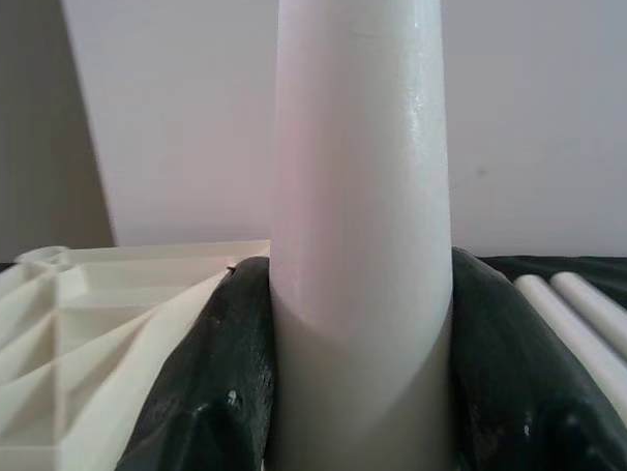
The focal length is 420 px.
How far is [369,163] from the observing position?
0.213ft

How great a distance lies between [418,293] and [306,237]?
0.020 metres

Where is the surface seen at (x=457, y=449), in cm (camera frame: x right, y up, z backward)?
(2.4, -3.5, -6.8)

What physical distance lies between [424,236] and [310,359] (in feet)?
0.088

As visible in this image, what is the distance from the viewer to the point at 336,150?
66 millimetres

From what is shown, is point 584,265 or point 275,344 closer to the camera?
point 275,344

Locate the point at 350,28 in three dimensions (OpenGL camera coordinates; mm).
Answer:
(6, 33, -66)

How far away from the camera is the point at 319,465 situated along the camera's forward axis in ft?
0.220

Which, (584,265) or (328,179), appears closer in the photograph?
(328,179)

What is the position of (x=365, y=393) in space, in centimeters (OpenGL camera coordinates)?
(0.8, -2.4, -6.4)

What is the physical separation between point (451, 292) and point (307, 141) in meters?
0.035

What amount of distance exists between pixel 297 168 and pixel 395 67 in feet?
0.073

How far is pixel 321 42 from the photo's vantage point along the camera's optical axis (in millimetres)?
68

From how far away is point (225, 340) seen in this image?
0.061 metres

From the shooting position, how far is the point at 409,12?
0.219 ft

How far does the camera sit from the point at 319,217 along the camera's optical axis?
6.7 cm

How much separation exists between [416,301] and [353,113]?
1.23 inches

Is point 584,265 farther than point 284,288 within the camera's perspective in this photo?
Yes

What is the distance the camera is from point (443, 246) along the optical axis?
7.0 cm

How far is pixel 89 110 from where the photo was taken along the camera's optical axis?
55.1 centimetres
